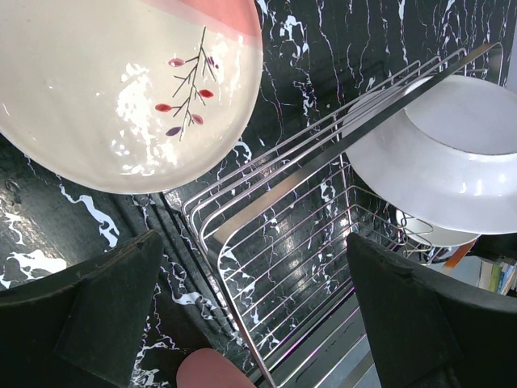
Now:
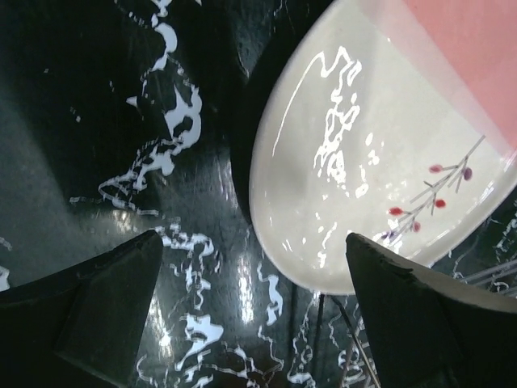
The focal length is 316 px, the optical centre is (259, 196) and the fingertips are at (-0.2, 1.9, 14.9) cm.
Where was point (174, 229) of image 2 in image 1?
out of view
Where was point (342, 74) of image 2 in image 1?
out of view
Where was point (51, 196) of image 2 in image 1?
out of view
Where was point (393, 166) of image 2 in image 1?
[129, 67]
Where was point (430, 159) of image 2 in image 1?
[165, 55]
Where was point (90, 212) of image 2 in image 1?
out of view
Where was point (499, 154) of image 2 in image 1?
[231, 39]
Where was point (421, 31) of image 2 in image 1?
out of view
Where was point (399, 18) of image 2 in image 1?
out of view
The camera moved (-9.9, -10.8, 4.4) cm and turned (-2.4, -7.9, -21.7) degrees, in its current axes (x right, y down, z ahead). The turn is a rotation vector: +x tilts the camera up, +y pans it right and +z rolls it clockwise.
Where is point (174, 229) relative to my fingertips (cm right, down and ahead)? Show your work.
In image 1: out of view, so can't triangulate
Depth by eye ~ 16.7 cm
Right of the camera = (x - centre x) * depth / focal length = (174 - 259) * 16.7 / 316 = -4.5 cm
Down from the camera = (y - centre y) * depth / focal length = (229 - 196) * 16.7 / 316 = 1.7 cm
From the fingertips = (right, down, depth) - fingertips = (-4.5, 1.7, 16.7) - (-0.2, 1.9, 14.9) = (-4.3, -0.2, 1.8) cm
Would closing now pinch that exact spot? maybe
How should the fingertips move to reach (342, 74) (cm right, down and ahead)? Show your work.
In image 1: out of view, so can't triangulate
Depth by eye ~ 14.4 cm
Right of the camera = (x - centre x) * depth / focal length = (342 - 259) * 14.4 / 316 = 3.8 cm
Down from the camera = (y - centre y) * depth / focal length = (74 - 196) * 14.4 / 316 = -5.6 cm
From the fingertips = (right, down, depth) - fingertips = (3.8, -5.6, 14.4) - (-0.2, 1.9, 14.9) = (4.0, -7.5, -0.5) cm
Would closing now pinch that exact spot? no
